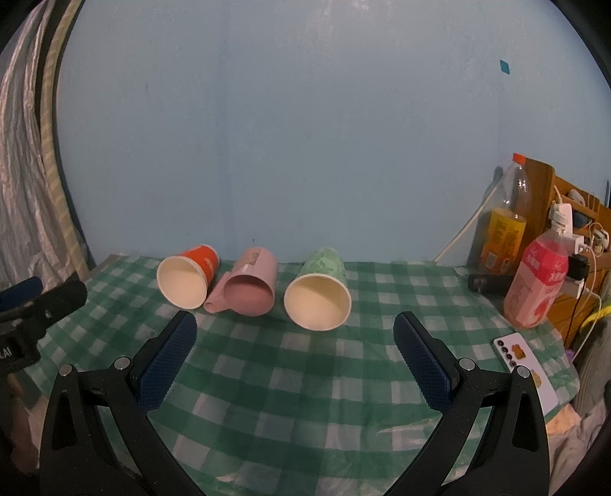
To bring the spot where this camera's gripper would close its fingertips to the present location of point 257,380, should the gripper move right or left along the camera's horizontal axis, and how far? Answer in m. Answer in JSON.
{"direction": "left", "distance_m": 0.045}

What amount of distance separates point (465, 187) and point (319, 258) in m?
0.329

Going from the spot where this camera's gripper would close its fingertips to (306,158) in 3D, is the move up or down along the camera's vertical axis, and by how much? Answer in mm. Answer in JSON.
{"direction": "up", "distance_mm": 189}

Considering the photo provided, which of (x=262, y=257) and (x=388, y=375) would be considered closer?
(x=388, y=375)

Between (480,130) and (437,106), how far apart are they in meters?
0.109

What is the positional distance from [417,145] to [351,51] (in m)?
0.202

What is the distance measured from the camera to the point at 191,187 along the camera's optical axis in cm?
41.5

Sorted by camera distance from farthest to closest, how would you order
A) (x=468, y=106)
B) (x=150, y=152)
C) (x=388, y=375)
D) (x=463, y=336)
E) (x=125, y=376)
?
1. (x=150, y=152)
2. (x=468, y=106)
3. (x=463, y=336)
4. (x=388, y=375)
5. (x=125, y=376)

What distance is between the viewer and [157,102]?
0.338 m

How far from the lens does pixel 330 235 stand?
44.0 centimetres

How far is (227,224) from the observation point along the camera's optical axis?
0.445m

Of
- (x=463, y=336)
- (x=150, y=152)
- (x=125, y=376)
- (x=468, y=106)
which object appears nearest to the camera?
(x=125, y=376)

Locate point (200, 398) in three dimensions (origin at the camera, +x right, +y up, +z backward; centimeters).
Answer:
(-10.5, -16.4, -20.4)

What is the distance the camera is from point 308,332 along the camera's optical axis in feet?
0.993

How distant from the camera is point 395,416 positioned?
0.182m

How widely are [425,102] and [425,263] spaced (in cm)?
32.0

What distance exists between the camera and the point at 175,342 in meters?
0.081

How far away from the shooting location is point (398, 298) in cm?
35.8

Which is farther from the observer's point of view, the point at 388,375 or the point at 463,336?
the point at 463,336

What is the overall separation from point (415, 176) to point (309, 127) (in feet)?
0.676

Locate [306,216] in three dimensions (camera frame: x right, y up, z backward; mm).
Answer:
(16, 58, -428)

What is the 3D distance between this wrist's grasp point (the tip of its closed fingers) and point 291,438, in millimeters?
150

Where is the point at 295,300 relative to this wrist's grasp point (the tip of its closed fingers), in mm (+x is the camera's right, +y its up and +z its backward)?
(-3, -35, -188)

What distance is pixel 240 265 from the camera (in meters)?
0.329

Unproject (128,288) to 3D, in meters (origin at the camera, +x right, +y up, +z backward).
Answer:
(-0.328, -0.079, -0.369)

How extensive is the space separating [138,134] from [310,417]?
22.09 inches

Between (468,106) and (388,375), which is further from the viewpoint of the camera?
(468,106)
